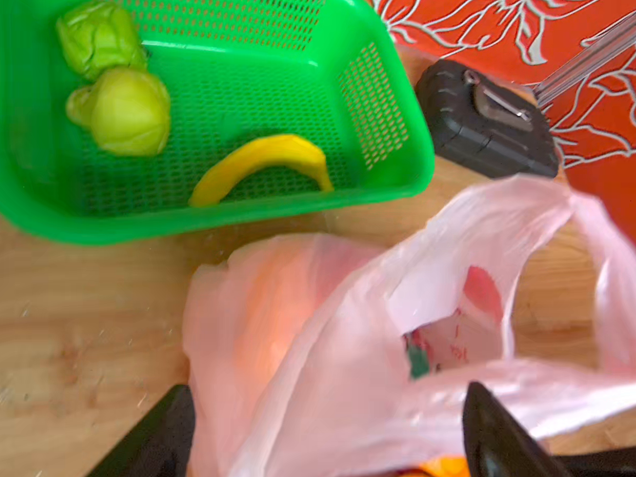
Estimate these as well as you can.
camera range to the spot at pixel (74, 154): 12.2 inches
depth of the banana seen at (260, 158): 13.9 inches
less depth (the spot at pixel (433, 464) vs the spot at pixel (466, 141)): The spot at pixel (433, 464)
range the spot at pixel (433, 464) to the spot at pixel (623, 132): 27.9 inches
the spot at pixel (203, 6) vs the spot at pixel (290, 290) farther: The spot at pixel (203, 6)
